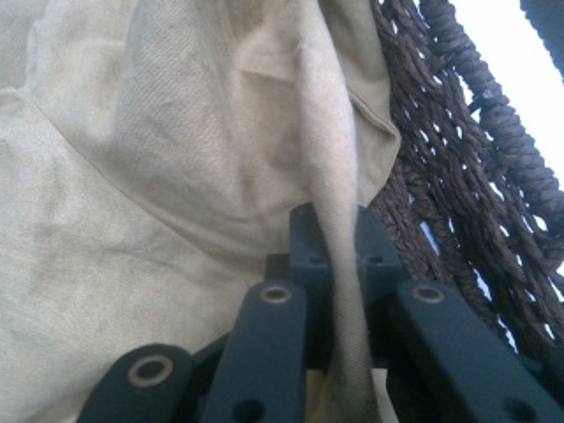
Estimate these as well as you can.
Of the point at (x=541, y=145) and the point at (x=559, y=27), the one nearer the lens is the point at (x=559, y=27).
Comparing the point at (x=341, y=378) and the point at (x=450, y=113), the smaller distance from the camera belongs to the point at (x=341, y=378).
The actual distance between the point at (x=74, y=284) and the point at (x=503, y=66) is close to 15 cm.
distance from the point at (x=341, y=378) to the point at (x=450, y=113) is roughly 10 cm
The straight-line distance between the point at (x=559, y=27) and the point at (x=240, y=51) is 9 cm.
